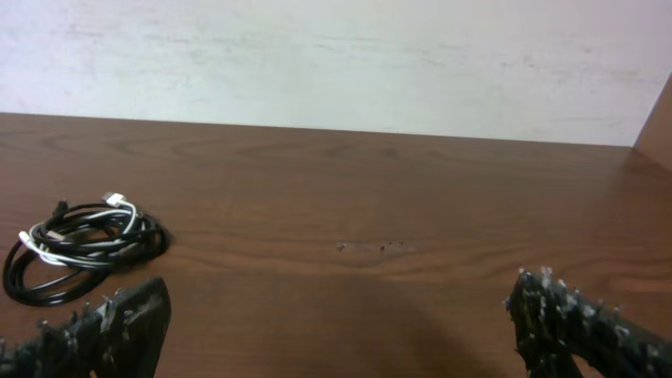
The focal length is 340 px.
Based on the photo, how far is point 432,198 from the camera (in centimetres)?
44.0

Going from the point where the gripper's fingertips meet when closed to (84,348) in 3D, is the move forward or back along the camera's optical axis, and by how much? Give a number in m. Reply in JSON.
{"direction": "back", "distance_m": 0.031}

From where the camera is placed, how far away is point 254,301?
0.291 metres

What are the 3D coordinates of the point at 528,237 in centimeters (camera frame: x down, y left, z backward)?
(5.7, -22.2, -38.3)

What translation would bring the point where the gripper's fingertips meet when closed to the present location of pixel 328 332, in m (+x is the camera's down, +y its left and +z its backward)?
(0.080, 0.003, -0.176)

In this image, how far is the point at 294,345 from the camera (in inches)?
10.22

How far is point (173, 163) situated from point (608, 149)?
0.729 m

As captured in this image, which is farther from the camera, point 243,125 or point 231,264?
point 243,125

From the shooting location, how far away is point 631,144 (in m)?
0.618

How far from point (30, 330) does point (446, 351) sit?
1.048 ft

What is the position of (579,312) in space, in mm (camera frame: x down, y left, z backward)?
(26, -51, -69)

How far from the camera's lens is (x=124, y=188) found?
42.6cm

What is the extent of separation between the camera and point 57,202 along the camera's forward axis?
394 millimetres

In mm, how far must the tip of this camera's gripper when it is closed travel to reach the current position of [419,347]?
203

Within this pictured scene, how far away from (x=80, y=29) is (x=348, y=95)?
43.4 centimetres

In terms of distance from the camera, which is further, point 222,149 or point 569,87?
point 569,87

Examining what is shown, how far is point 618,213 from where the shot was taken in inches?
17.08

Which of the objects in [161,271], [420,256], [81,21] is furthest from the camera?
[81,21]

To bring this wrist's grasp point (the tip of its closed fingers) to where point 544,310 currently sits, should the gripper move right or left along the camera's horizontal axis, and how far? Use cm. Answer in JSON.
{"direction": "right", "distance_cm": 5.0}

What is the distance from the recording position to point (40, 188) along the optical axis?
417mm

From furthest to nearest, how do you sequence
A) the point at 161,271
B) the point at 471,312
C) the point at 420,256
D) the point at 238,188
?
the point at 238,188 > the point at 420,256 > the point at 161,271 > the point at 471,312

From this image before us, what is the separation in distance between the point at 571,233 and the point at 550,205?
0.058m

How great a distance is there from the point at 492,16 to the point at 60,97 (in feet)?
2.392

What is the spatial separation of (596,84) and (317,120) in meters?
0.473

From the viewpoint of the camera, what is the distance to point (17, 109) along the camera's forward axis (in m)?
0.601

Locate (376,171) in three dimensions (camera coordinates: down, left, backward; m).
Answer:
(-0.023, -0.063, -0.491)

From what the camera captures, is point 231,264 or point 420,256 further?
point 420,256
